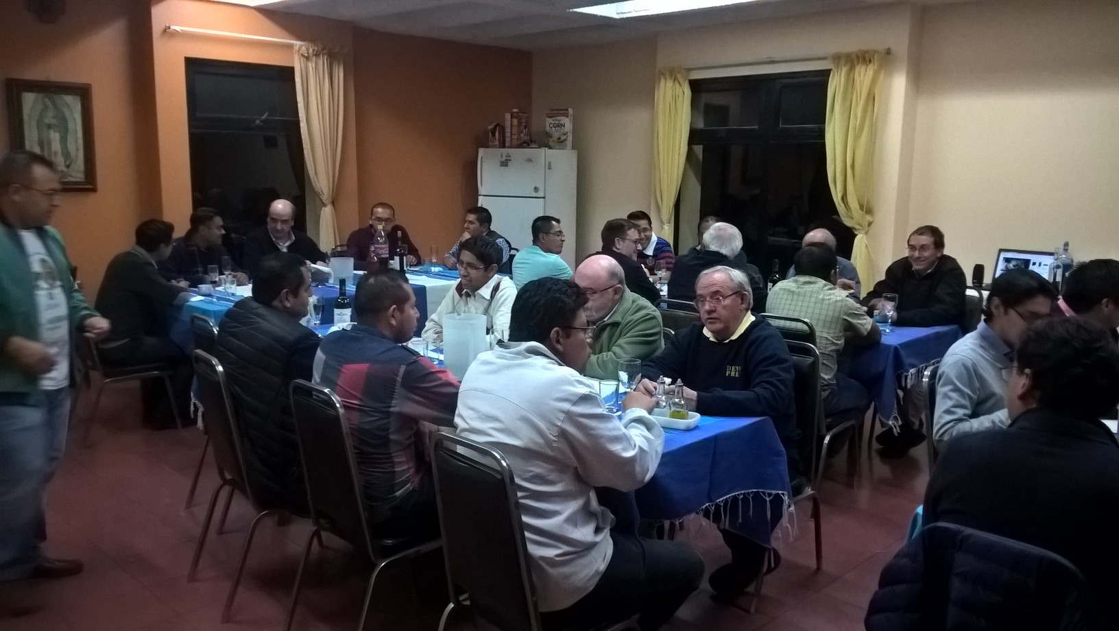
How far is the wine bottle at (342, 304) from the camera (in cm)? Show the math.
Endpoints: (342, 278), (342, 323)
Actual size ≈ 20.1 cm
Apparent size = 323 - 278 = 45 px
Focal length ≈ 920 px
Depth = focal length × actual size / apparent size = 920 × 20.1 / 45 = 410.9 cm
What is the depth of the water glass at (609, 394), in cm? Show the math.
Endpoints: (608, 380), (613, 413)
Actual size ≈ 11.2 cm
Apparent size = √((613 - 608)² + (413 - 380)²) = 33 px
Depth = focal length × actual size / apparent size = 920 × 11.2 / 33 = 312.2 cm
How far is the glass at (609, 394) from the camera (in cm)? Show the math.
Endpoints: (606, 380), (616, 413)
Actual size ≈ 11.5 cm
Apparent size = √((616 - 606)² + (413 - 380)²) = 34 px
Depth = focal length × actual size / apparent size = 920 × 11.5 / 34 = 311.2 cm
